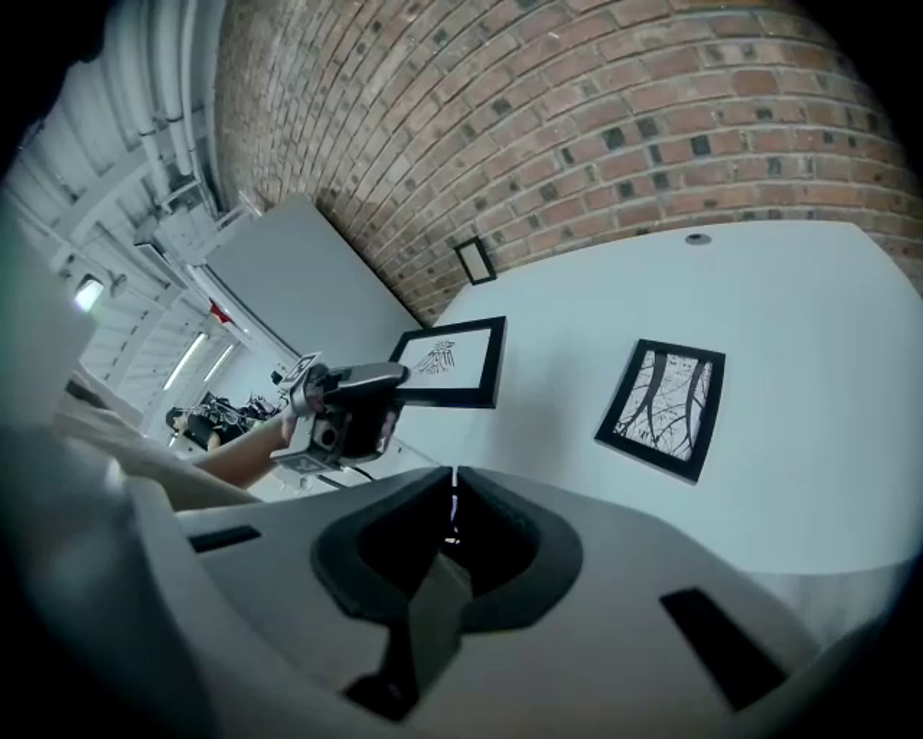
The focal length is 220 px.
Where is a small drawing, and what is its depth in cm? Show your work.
Pixel: (437, 363)
Edge pixels: (428, 373), (453, 345)
Span in the image = sqrt((453 - 428)^2 + (373 - 345)^2) = 38 px
Physical span ≈ 4.3 cm
Distance = focal length * physical span / span in the image = 220 * 4.3 / 38 = 24.9 cm
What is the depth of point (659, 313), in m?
0.26
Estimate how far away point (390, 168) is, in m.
0.55
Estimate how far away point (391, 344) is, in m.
1.00
